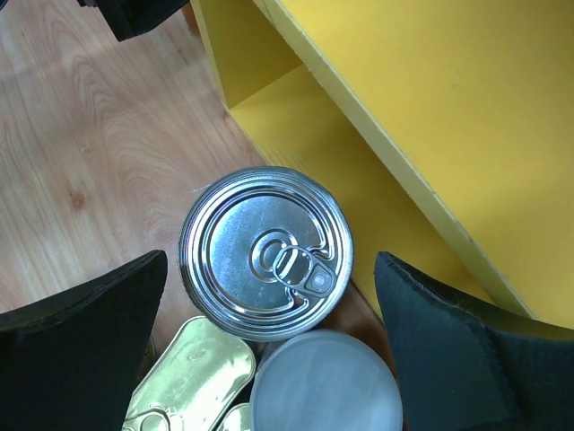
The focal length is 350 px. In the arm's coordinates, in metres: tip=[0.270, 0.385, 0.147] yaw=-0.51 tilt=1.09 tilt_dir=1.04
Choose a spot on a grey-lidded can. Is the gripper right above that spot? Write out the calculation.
Grey-lidded can: pixel (265, 242)
Going straight down, the gripper lands at: (269, 263)
Offset right in the image ≈ -0.002 m
Offset up in the image ≈ 0.010 m
Image right, in the arm's axes = (cos(yaw), sin(yaw)) = (cos(-0.51), sin(-0.51)) = (0.873, -0.488)
Image up, in the arm's axes = (-sin(yaw), cos(yaw)) = (0.488, 0.873)
Move = offset right · image right + offset up · image up = -0.002 · (0.873, -0.488) + 0.010 · (0.488, 0.873) = (0.003, 0.010) m
New position = tip + move = (0.270, 0.385) + (0.003, 0.010) = (0.273, 0.395) m
Distance to move = √(0.003² + 0.010²) = 0.010 m
Lined up (within 0.02 m)? 0.010 < 0.02, so yes
